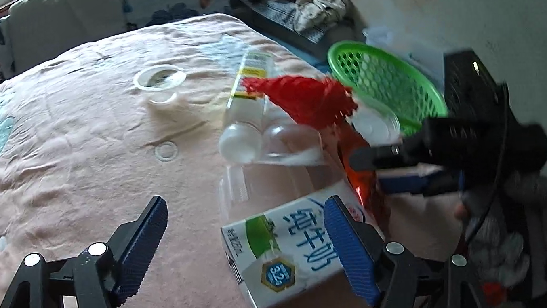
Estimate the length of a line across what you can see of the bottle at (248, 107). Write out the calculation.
Actual size ~ 3.6 cm
Edges: (227, 104), (263, 110)
Size in pixels = sqrt((263 - 227)**2 + (110 - 104)**2) = 36 px
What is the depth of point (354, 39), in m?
1.10
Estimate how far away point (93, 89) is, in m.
0.34
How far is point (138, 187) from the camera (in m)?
0.22
